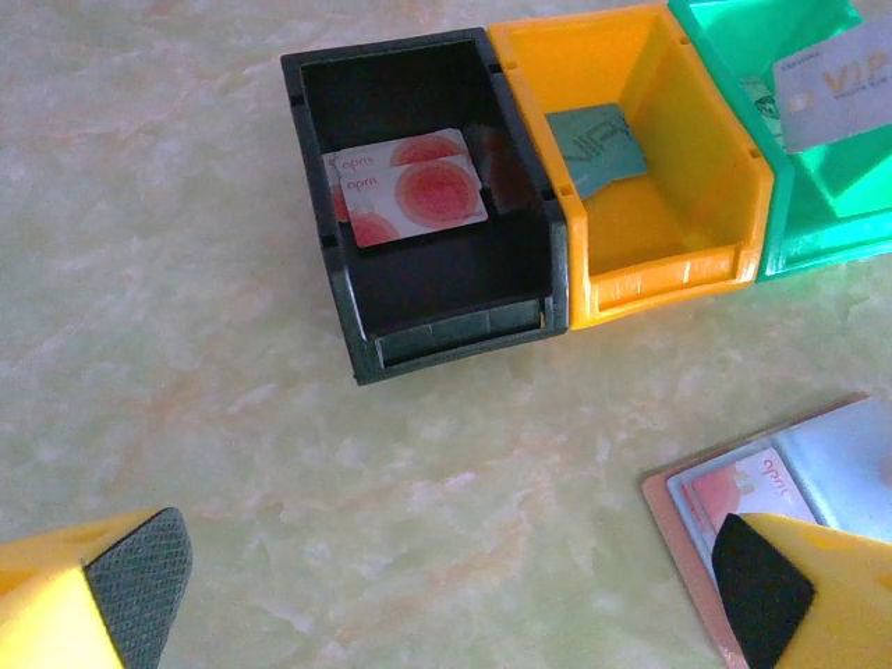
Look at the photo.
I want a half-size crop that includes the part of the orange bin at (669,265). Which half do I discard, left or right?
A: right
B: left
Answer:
B: left
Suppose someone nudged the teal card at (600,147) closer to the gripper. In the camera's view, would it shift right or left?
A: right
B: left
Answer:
B: left
